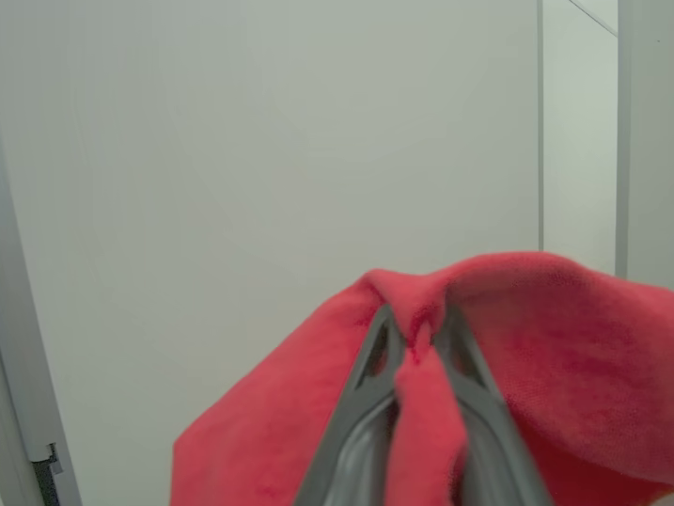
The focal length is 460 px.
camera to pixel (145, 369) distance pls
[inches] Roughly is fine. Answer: Approximately 23 inches.
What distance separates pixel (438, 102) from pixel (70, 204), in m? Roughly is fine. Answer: Approximately 0.61 meters.
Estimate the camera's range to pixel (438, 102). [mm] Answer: Approximately 861 millimeters.
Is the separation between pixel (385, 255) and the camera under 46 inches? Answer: Yep.
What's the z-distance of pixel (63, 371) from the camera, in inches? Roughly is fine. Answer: Approximately 21 inches.
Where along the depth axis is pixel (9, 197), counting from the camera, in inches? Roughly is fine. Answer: Approximately 20 inches.
